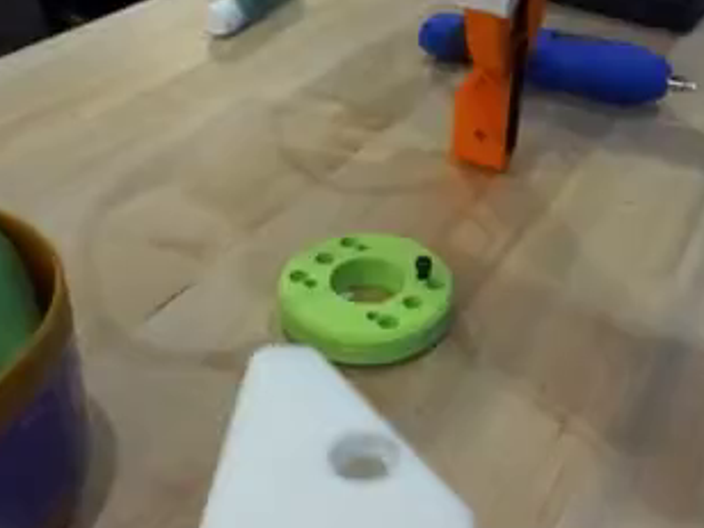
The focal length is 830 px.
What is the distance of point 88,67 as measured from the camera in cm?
68.4

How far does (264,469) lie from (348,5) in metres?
0.723

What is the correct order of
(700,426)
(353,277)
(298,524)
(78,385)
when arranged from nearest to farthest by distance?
(298,524)
(78,385)
(700,426)
(353,277)

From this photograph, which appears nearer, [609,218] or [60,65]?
[609,218]

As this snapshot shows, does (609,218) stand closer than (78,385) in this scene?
No

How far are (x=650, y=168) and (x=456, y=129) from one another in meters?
0.138

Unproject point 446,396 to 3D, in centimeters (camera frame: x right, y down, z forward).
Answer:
(4.5, 6.2, 38.7)

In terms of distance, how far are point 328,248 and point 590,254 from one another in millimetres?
154

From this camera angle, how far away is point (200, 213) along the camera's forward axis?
514 mm

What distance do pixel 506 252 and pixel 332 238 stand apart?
0.333 ft

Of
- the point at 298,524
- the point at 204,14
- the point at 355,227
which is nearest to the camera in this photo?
the point at 298,524

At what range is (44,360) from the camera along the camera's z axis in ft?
0.928

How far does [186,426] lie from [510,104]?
27.9cm

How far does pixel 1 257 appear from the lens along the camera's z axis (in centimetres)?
32.2

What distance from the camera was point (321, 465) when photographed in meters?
0.133

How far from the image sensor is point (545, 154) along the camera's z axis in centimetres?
56.7

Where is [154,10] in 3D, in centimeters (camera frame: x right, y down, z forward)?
(-17.7, -23.1, 78.7)

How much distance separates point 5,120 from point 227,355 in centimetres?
30.1

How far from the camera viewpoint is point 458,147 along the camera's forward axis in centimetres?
55.3

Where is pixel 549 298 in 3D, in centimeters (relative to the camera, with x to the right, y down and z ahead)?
(10.7, 1.9, 44.2)

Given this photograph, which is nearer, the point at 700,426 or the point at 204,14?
the point at 700,426

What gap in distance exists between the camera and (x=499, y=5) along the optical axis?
1.475ft

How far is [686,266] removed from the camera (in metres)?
0.461
